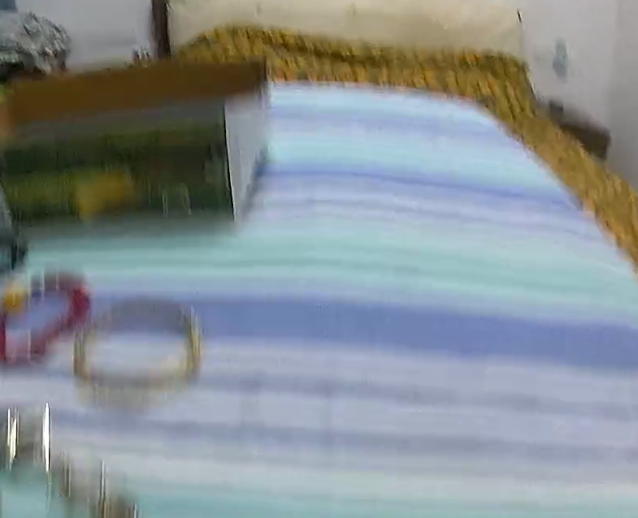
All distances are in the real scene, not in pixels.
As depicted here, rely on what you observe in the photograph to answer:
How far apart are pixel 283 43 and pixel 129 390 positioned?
2.146 metres

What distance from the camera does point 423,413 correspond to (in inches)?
8.34

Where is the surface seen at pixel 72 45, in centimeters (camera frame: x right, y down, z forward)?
(-121.5, -125.0, 232.0)

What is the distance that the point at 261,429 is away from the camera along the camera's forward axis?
19.9cm

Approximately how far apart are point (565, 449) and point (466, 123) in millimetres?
518

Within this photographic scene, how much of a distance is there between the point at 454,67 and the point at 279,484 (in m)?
2.257

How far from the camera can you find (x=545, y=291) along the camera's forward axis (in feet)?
0.995

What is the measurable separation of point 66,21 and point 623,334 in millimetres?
2802

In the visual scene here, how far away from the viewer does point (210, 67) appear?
0.470 metres

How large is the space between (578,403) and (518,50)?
2.429 m

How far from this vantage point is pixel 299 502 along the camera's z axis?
0.559 feet

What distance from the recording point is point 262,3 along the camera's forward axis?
2.105 meters

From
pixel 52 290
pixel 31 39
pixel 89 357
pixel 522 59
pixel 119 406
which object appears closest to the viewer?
pixel 119 406

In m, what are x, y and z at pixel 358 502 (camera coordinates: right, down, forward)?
(0.018, 0.089, 0.171)

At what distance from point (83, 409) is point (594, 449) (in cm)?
24.3

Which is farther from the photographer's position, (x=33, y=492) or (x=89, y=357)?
(x=89, y=357)

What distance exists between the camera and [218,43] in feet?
6.744

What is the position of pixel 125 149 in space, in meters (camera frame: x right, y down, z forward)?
(-0.125, -0.080, 0.318)

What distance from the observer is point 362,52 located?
83.36 inches

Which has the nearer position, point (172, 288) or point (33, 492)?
point (33, 492)

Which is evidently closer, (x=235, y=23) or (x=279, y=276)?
(x=279, y=276)

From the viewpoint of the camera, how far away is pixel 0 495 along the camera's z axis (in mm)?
157

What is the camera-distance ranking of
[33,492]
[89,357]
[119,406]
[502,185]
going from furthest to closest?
[502,185], [89,357], [119,406], [33,492]
